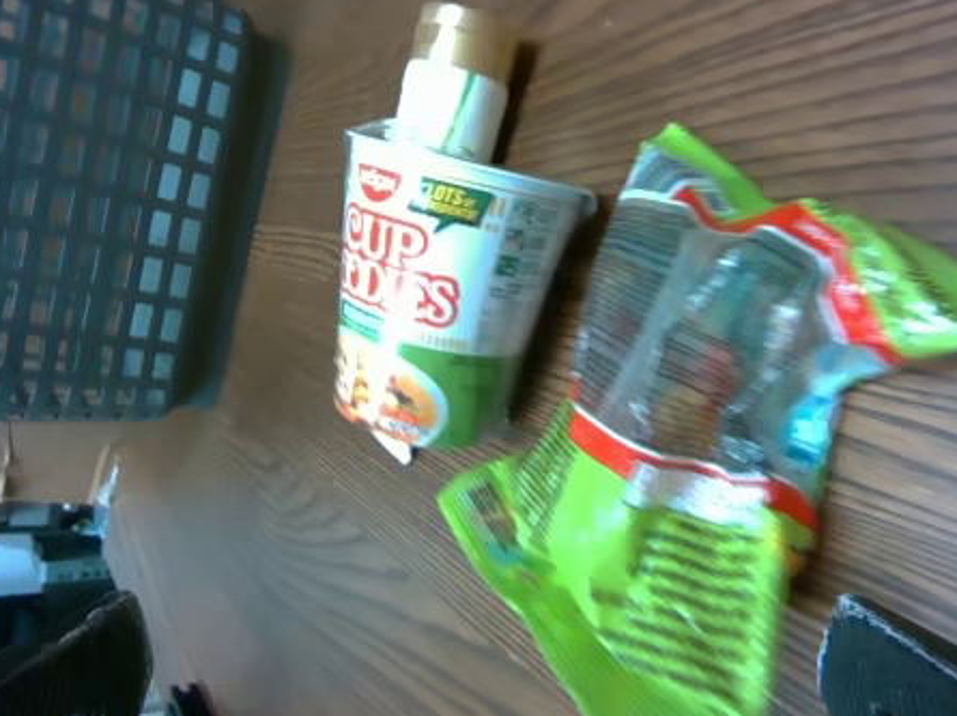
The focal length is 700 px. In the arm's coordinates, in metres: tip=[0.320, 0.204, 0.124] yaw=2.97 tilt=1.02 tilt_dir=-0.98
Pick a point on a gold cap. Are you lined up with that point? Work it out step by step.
Gold cap: pixel (461, 37)
Going straight down, the gripper lands at: (871, 590)
Error right in the image ≈ -0.126 m
Error up in the image ≈ 0.225 m
Image right, in the arm's axes = (cos(yaw), sin(yaw)) = (cos(2.97), sin(2.97)) = (-0.985, 0.171)
Image up, in the arm's axes = (-sin(yaw), cos(yaw)) = (-0.171, -0.985)
Move = error right × image right + error up × image up = -0.126 × (-0.985, 0.171) + 0.225 × (-0.171, -0.985) = (0.086, -0.243) m
Target = tip + move = (0.320, 0.204) + (0.086, -0.243) = (0.406, -0.039) m
Length of the move = √(0.086² + (-0.243)²) = 0.258 m
Lined up (within 0.02 m)? 0.258 ≥ 0.02, so no
